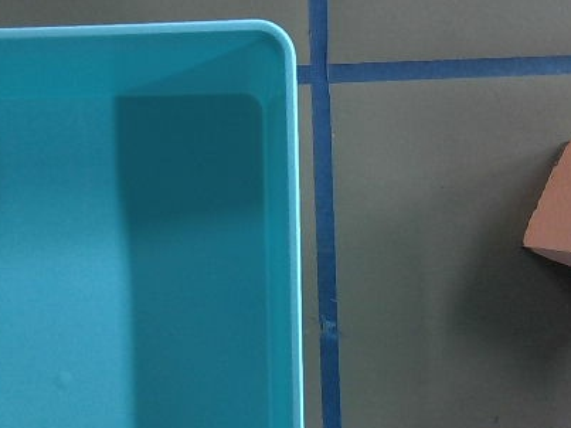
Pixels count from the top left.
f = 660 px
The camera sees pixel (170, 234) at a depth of 35.0 centimetres.
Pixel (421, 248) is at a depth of 35.8 centimetres.
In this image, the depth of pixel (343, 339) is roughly 35.7 centimetres.
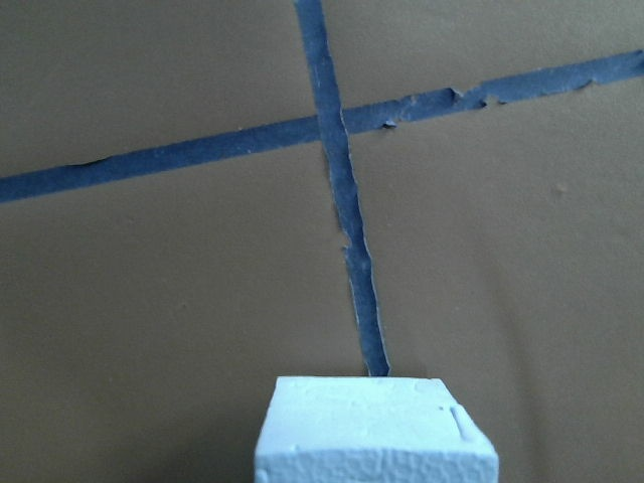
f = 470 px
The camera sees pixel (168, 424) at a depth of 18.2 centimetres.
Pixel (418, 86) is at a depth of 17.7 centimetres.
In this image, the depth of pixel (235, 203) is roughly 18.0 centimetres.
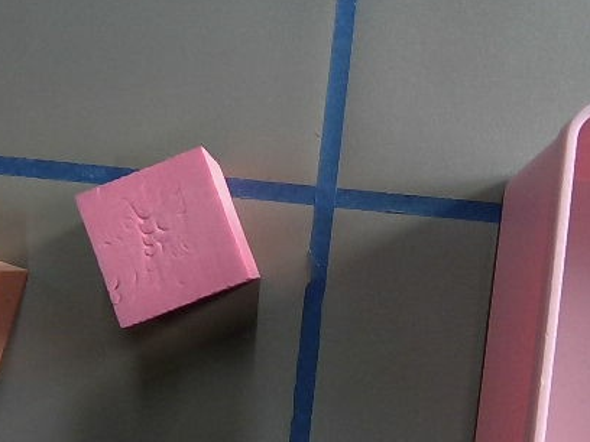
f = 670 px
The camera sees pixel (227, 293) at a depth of 33.8 centimetres.
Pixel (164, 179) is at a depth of 28.5 centimetres.
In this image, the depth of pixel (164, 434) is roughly 33.4 centimetres.
